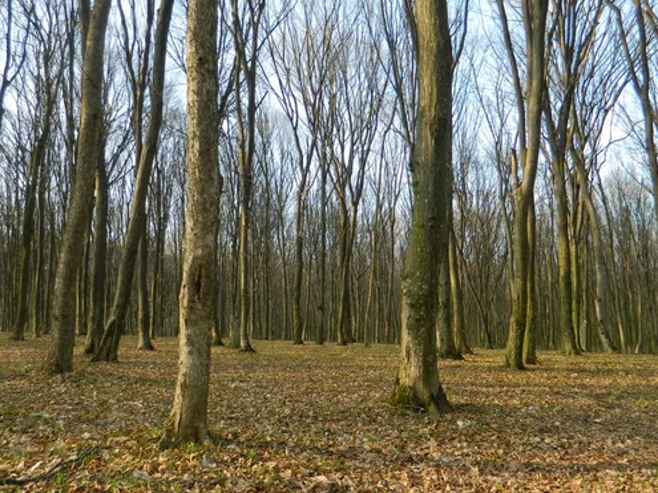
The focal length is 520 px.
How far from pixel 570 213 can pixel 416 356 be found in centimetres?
1880

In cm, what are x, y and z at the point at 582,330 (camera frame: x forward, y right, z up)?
(1853, 889, -293)

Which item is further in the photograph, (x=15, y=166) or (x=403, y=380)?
(x=15, y=166)

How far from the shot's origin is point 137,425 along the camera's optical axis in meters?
5.28

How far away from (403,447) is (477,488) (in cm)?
102

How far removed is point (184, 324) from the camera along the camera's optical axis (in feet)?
14.8

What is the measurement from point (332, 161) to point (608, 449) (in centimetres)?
1831

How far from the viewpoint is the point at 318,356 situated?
47.1 feet

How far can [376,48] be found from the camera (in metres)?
19.8

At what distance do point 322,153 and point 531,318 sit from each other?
12.8 metres

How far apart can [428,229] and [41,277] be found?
20.1 m

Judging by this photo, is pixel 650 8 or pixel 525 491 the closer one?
pixel 525 491

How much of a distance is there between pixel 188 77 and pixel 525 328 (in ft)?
30.0

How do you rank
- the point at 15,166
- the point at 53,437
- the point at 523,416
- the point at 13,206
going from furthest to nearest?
1. the point at 13,206
2. the point at 15,166
3. the point at 523,416
4. the point at 53,437

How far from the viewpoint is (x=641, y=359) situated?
48.5 feet

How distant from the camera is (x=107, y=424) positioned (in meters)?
5.32

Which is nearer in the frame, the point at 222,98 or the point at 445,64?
the point at 445,64

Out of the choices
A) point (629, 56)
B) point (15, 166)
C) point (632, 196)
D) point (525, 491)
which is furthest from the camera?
point (632, 196)

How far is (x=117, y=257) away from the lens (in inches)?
1489

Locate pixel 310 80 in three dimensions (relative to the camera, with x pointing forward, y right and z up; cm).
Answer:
(2098, -76, 671)

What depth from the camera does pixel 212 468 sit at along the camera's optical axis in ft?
13.1

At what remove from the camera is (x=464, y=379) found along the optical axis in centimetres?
919

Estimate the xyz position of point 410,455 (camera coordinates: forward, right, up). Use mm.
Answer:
(4601, 708, -1829)
